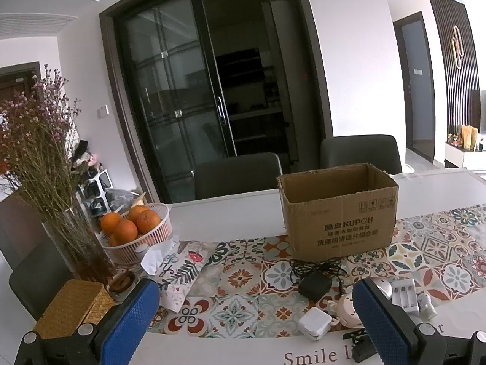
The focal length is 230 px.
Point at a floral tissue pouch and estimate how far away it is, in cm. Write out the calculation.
Pixel: (179, 270)
Opposite edges: (162, 258), (196, 278)
Span in pixels = √((196 - 162)² + (278 - 258)²) = 39 px
True span ≈ 8.4 cm
Depth = focal length · true span / span in pixels = 230 · 8.4 / 39 = 49.5 cm
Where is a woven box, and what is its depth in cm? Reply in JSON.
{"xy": [79, 301], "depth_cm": 35.5}
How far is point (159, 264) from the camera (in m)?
0.46
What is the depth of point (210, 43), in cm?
133.2
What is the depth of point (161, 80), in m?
1.49
